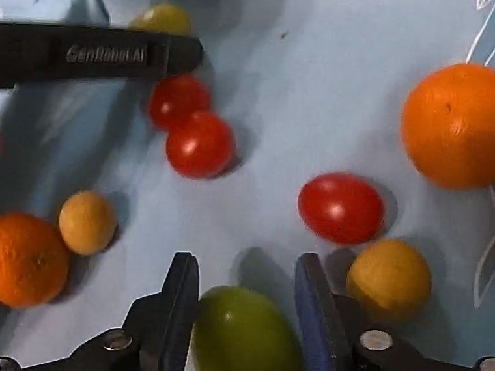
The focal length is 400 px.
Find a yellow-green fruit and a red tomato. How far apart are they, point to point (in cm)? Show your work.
Yellow-green fruit: at (388, 278), depth ≈ 10.8 cm
Red tomato: at (341, 207), depth ≈ 12.5 cm
Gap in the image plane ≈ 2.2 cm
Depth gap = 12.5 - 10.8 = 1.7 cm
Straight-line distance = √(gap in the image plane² + depth gap²) = √(2.2² + 1.7²) = 2.8 cm
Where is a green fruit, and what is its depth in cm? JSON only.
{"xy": [247, 354], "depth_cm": 9.9}
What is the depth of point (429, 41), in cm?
16.7
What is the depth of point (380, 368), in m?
0.069
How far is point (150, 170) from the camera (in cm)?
18.4
